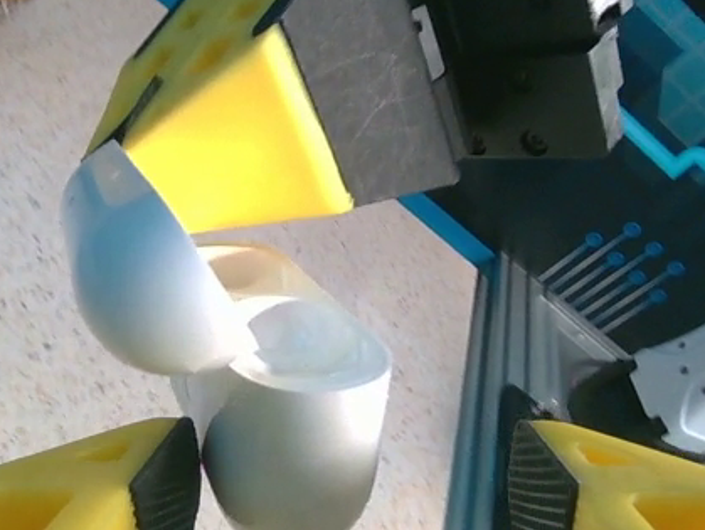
sensor-to-point at (507, 201) distance: 759 millimetres
sensor-to-point at (74, 165) distance: 454 millimetres
sensor-to-point at (609, 248) distance: 765 millimetres
sensor-to-point at (300, 138) distance: 109 millimetres
sensor-to-point at (233, 209) distance: 113 millimetres
sensor-to-point at (266, 298) distance: 102 millimetres
